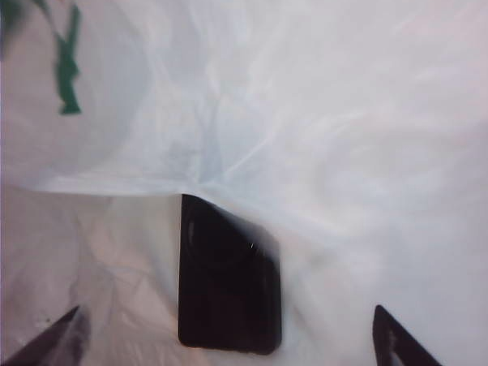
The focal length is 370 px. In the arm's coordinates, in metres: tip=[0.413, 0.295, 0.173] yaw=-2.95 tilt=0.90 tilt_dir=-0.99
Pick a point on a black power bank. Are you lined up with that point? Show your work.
Black power bank: at (229, 282)
Where the gripper would land if lowered vertically: (351, 291)
Gap right in the image ≈ -0.074 m
Gap up in the image ≈ 0.003 m
Image right, in the arm's axes = (cos(yaw), sin(yaw)) = (cos(-2.95), sin(-2.95)) = (-0.982, -0.190)
Image up, in the arm's axes = (-sin(yaw), cos(yaw)) = (0.190, -0.982)
Move = gap right * image right + gap up * image up = -0.074 * (-0.982, -0.190) + 0.003 * (0.190, -0.982) = (0.073, 0.011) m
New position = tip + move = (0.413, 0.295) + (0.073, 0.011) = (0.486, 0.306) m
Length of the move = sqrt(0.073^2 + 0.011^2) = 0.074 m
Lined up (within 0.02 m)? 0.074 >= 0.02, so no
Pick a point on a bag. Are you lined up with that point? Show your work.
Bag: at (324, 122)
Where the gripper would land if lowered vertically: (351, 291)
Gap right in the image ≈ -0.011 m
Gap up in the image ≈ 0.103 m
Image right, in the arm's axes = (cos(yaw), sin(yaw)) = (cos(-2.95), sin(-2.95)) = (-0.982, -0.190)
Image up, in the arm's axes = (-sin(yaw), cos(yaw)) = (0.190, -0.982)
Move = gap right * image right + gap up * image up = -0.011 * (-0.982, -0.190) + 0.103 * (0.190, -0.982) = (0.030, -0.099) m
New position = tip + move = (0.413, 0.295) + (0.030, -0.099) = (0.443, 0.196) m
Length of the move = sqrt(0.030^2 + (-0.099)^2) = 0.103 m
Lined up (within 0.02 m)? 0.103 >= 0.02, so no
